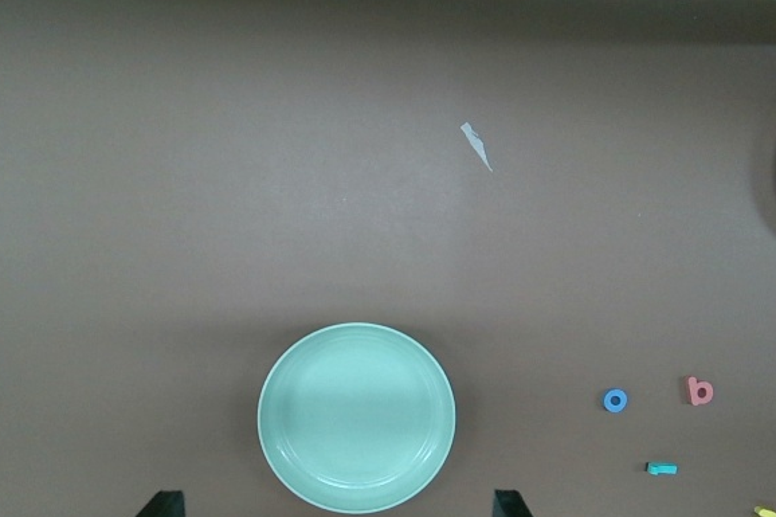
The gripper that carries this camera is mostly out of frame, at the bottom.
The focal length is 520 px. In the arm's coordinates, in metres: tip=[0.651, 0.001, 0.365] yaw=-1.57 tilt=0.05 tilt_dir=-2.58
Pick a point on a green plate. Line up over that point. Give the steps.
Green plate: at (356, 403)
Going straight down, the gripper lands at: (353, 316)
Offset right in the image ≈ 0.002 m
Offset up in the image ≈ -0.090 m
Image right, in the arm's axes = (cos(yaw), sin(yaw)) = (cos(-1.57), sin(-1.57)) = (0.001, -1.000)
Image up, in the arm's axes = (-sin(yaw), cos(yaw)) = (1.000, 0.001)
Move = offset right × image right + offset up × image up = 0.002 × (0.001, -1.000) + (-0.090) × (1.000, 0.001) = (-0.090, -0.002) m
New position = tip + move = (0.651, 0.001) + (-0.090, -0.002) = (0.561, -0.001) m
Distance to move = √((-0.090)² + (-0.002)²) = 0.090 m
Lined up before the move (within 0.02 m)? 0.090 ≥ 0.02, so no
